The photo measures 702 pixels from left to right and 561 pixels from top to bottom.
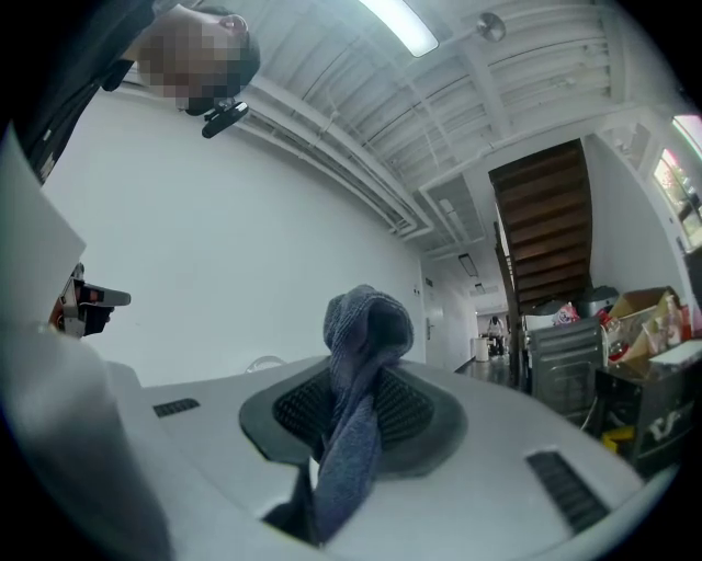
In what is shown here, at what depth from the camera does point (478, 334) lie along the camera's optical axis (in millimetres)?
4460

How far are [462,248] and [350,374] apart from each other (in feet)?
10.705

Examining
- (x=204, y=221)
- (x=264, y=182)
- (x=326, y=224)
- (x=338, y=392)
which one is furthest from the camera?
(x=326, y=224)

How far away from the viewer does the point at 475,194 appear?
1.572 metres

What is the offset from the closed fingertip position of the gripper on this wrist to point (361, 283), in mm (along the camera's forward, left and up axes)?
(1420, -72, -14)

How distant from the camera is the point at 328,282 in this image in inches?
49.84

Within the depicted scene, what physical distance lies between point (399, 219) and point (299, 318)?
5.751ft

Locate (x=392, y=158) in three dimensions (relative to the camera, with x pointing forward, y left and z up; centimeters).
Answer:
(150.7, -39.8, 124.9)

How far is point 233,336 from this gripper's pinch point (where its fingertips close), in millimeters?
919

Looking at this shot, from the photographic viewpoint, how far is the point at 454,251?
2777 millimetres

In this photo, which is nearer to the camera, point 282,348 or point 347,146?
point 282,348

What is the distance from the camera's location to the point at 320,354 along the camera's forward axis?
41.59 inches

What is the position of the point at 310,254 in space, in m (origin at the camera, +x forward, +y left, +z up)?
(1.211, 0.327, 0.161)

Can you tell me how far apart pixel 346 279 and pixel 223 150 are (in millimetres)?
1419

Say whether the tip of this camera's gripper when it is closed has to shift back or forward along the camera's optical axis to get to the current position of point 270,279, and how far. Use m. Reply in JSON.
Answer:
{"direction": "forward", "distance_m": 0.844}

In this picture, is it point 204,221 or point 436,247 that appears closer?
point 204,221

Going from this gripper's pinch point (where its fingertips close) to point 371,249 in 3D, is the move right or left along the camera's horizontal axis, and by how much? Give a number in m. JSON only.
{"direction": "right", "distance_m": 0.190}

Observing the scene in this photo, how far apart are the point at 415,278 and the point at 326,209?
164.2 cm

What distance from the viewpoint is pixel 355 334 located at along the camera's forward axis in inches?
3.57

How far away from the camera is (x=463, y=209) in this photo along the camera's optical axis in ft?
6.506

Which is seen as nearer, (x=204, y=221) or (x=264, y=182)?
(x=204, y=221)

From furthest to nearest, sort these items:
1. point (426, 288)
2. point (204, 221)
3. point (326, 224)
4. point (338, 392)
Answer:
point (426, 288) > point (326, 224) > point (204, 221) > point (338, 392)

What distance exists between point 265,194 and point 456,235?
8.449 feet

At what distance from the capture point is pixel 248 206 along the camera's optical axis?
3.067ft

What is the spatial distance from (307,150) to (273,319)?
1.412m

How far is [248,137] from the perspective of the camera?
3.244 ft

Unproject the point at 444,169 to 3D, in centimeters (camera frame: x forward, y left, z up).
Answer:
(152.9, -101.5, 120.4)
